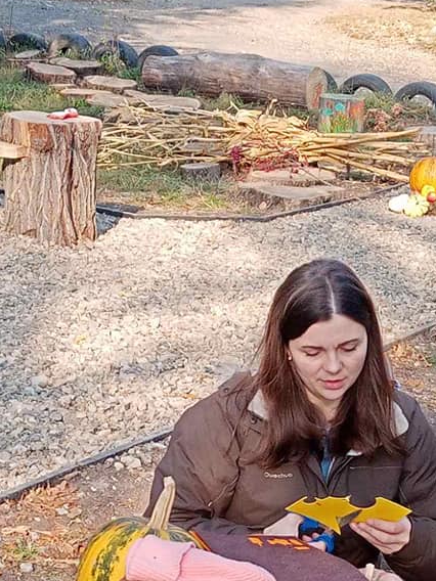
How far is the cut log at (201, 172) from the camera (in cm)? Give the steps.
Endpoints: (179, 172), (222, 172)
Physical size ≈ 37.6 cm
Size in the image = 222 - 179 = 43 px
Focal length ≈ 1230 px
Depth = focal length * physical size / size in the image = 1230 * 37.6 / 43 = 1075.5 cm
